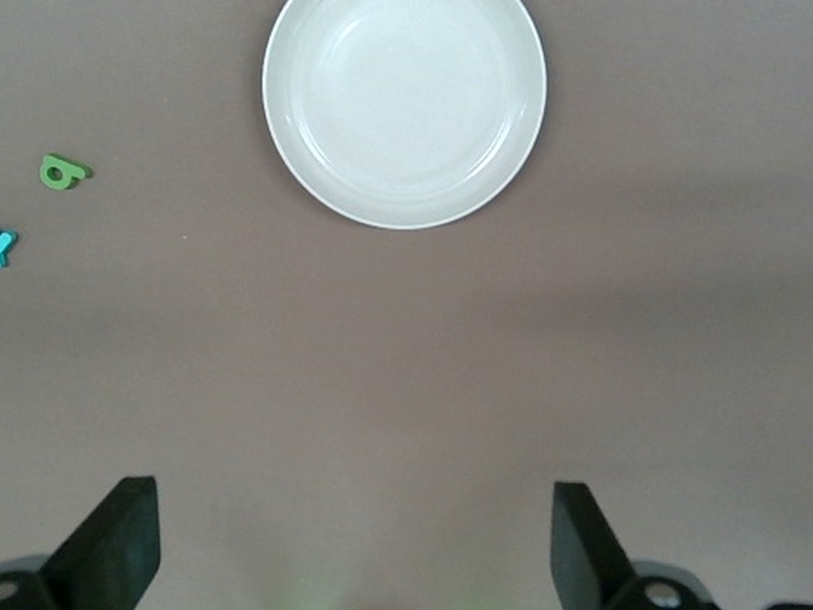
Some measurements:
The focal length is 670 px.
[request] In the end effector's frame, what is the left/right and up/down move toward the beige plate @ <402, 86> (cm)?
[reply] 1.2 cm right; 14.2 cm up
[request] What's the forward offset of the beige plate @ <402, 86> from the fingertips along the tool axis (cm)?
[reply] around 34.3 cm
